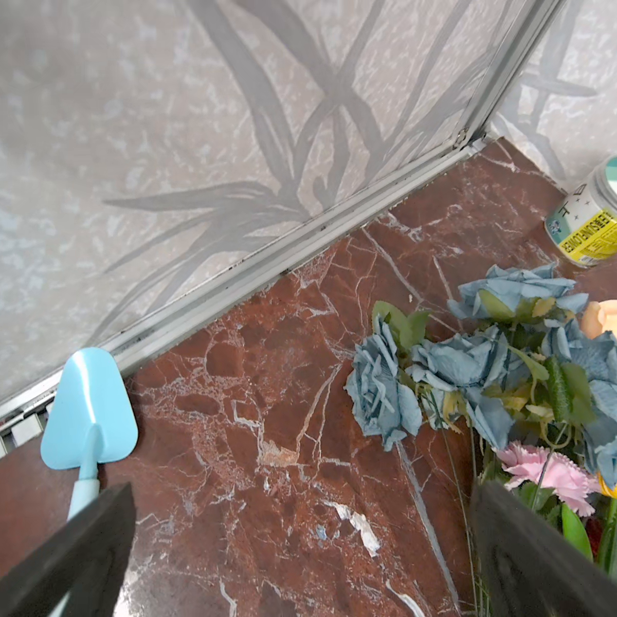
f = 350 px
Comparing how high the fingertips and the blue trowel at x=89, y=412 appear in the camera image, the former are lower.
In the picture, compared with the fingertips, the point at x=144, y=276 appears higher.
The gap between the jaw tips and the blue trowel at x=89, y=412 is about 258 millimeters.
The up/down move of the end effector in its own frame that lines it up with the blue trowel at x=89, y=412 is 112 millimeters down.
